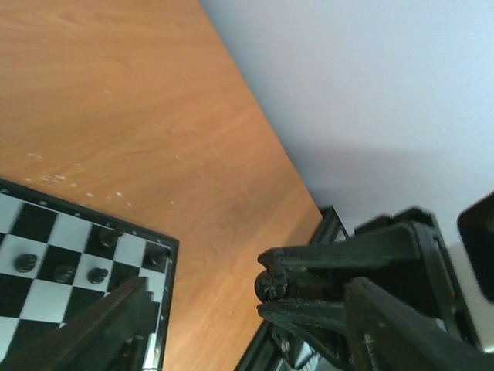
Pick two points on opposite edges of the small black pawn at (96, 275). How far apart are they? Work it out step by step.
Actual size: about 1.7 cm
Endpoints: (87, 275), (106, 275)
Size in pixels = 106 - 87 = 19 px
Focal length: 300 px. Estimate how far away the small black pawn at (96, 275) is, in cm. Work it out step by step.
Distance from the camera = focal length * actual size / size in pixels = 300 * 1.7 / 19 = 26.8 cm
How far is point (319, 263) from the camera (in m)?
0.145
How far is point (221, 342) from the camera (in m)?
0.393
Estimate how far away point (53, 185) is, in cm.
31.2
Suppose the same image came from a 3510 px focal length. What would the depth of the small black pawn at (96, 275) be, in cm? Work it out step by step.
Distance from the camera = focal length * actual size / size in pixels = 3510 * 1.7 / 19 = 314.1 cm
